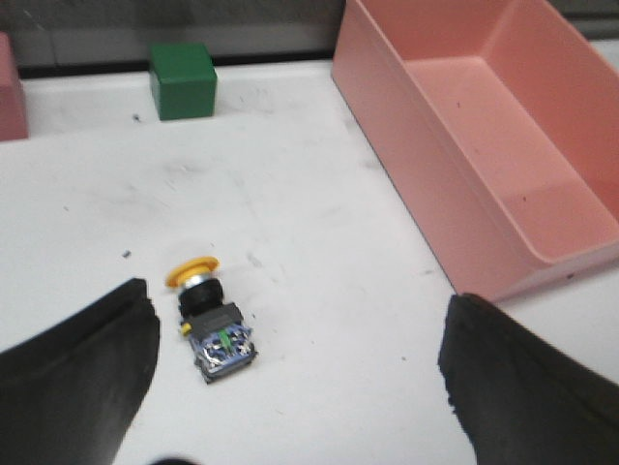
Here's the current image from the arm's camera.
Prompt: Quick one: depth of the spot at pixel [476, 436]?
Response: 0.098 meters

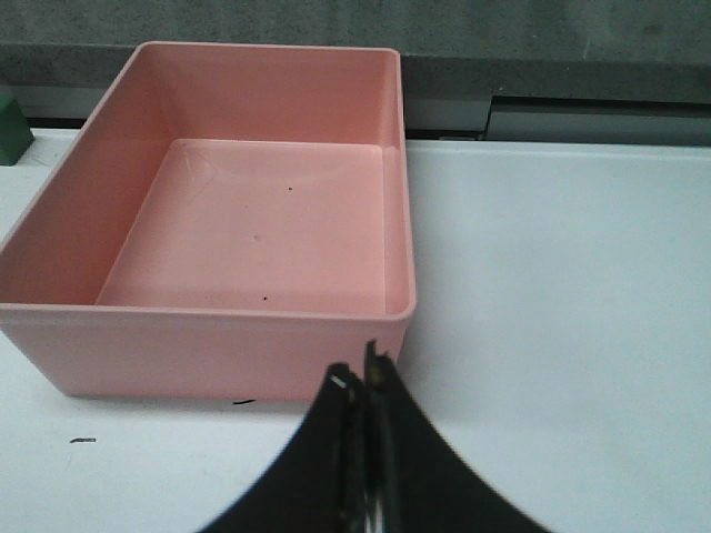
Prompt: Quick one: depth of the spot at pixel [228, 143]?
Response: 0.569 meters

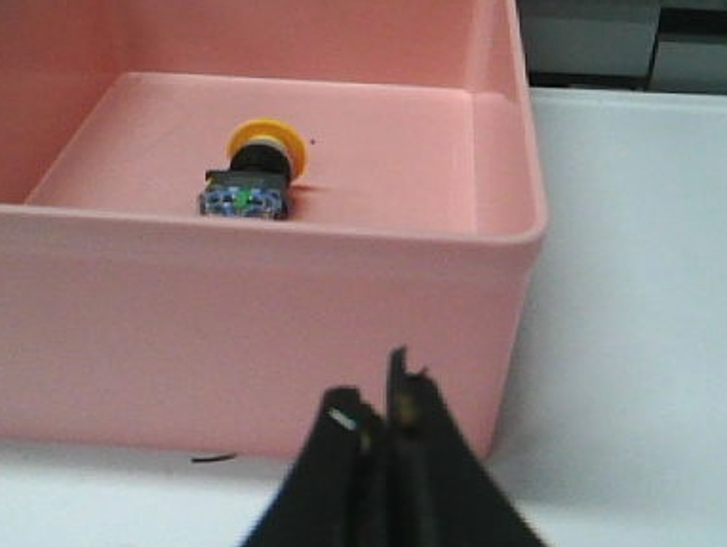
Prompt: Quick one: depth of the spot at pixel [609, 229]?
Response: 0.455 meters

